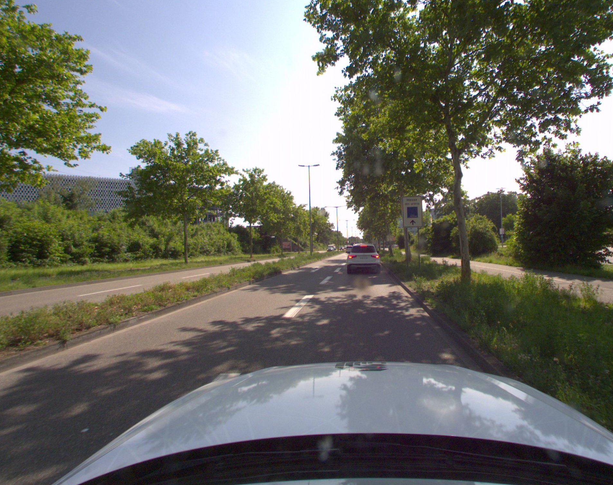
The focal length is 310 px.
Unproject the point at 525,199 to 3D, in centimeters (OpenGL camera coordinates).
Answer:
(1308, 251, -1683)

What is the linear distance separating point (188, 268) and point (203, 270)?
3.85ft

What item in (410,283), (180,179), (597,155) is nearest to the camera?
(410,283)

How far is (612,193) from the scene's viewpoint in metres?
12.9

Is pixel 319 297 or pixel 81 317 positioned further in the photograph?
pixel 319 297

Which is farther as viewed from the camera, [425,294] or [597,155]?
[597,155]

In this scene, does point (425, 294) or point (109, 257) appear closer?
point (425, 294)

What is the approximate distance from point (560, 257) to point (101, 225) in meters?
42.4

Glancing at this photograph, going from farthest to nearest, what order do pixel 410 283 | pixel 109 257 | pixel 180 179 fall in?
pixel 109 257 > pixel 180 179 > pixel 410 283

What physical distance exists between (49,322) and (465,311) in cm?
667

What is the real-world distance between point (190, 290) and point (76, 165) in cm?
1130

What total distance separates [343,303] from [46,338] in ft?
18.2

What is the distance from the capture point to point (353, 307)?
295 inches

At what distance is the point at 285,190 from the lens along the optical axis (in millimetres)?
55497

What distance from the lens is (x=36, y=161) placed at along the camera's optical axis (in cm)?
1708

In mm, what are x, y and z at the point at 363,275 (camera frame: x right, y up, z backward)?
(2994, -1669, -15632)

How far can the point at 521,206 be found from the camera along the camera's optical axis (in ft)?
53.8

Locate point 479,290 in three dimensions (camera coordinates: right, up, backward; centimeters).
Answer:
(377, -104, -631)

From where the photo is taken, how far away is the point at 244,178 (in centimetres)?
4271

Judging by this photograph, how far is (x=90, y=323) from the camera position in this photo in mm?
6180

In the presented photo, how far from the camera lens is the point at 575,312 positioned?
5268 mm

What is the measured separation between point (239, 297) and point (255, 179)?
3299 cm

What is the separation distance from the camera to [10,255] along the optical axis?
27.4 m
